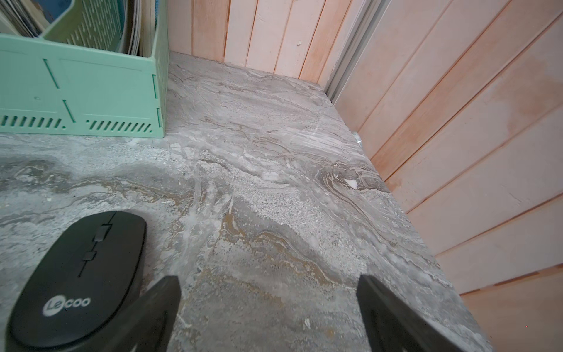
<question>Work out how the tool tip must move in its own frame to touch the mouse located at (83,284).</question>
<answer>Left: 11.9cm; down: 2.6cm; forward: 1.8cm</answer>
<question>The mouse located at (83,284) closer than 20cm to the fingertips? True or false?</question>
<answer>True</answer>
